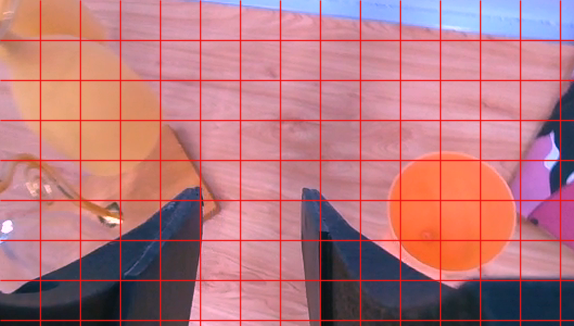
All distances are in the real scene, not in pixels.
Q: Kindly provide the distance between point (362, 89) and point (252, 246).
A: about 21.4 cm
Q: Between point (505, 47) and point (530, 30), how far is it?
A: about 4.0 cm
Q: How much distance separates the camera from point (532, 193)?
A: about 44.5 cm
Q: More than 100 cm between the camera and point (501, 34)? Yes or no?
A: no
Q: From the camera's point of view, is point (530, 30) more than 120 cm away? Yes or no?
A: no
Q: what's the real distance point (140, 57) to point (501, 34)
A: about 44.0 cm
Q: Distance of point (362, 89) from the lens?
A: about 53.5 cm
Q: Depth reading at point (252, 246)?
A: about 49.7 cm
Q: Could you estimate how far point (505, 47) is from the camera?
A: about 52.6 cm
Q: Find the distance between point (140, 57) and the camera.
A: about 59.3 cm
